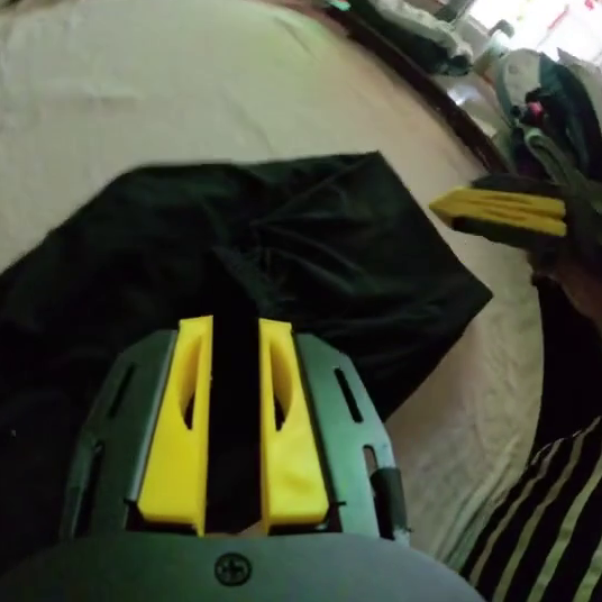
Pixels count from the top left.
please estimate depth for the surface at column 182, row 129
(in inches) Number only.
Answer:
13
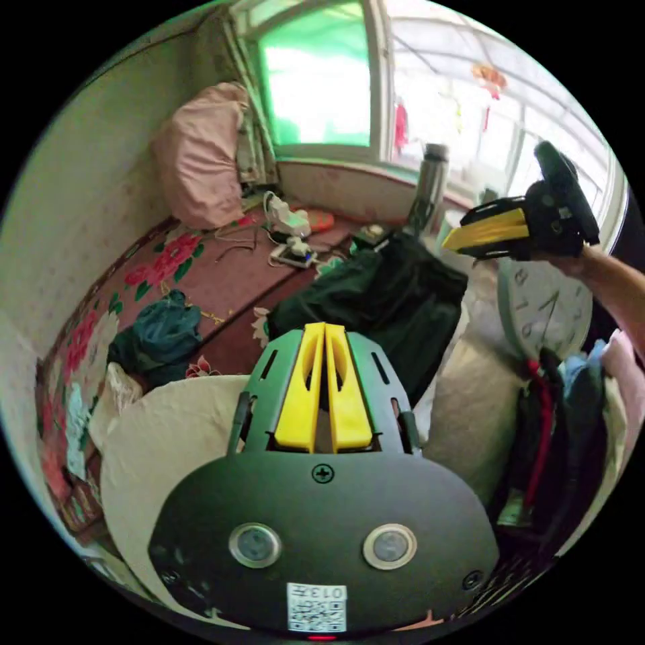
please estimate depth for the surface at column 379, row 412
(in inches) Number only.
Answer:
3
